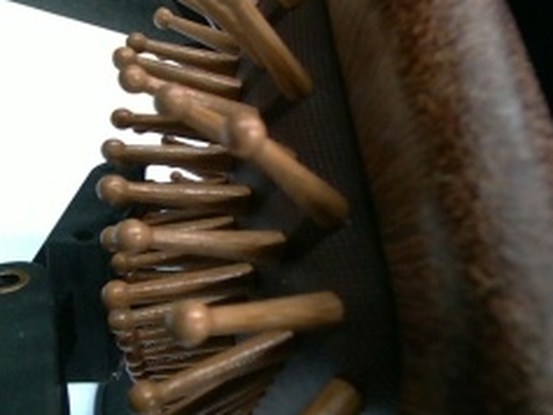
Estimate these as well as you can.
<question>The spot at (x=40, y=224) and the spot at (x=12, y=150): distance, in meters? Number only.</question>
<answer>0.041</answer>
<question>Give the depth of the spot at (x=26, y=197) relative to the camera. (in meters) Number only.</question>
<answer>0.230</answer>
<question>How far is the spot at (x=127, y=8) away from the spot at (x=26, y=33), in meters? Number only.</question>
<answer>1.167</answer>
<question>Depth to the spot at (x=40, y=224), please. (in meters) Number only.</question>
<answer>0.229</answer>
<question>Depth reading at the spot at (x=106, y=47), in meters? Number only.</question>
<answer>0.330</answer>
<question>Compared with the spot at (x=12, y=150), is the spot at (x=127, y=8) farther from the camera?</question>
<answer>Yep</answer>
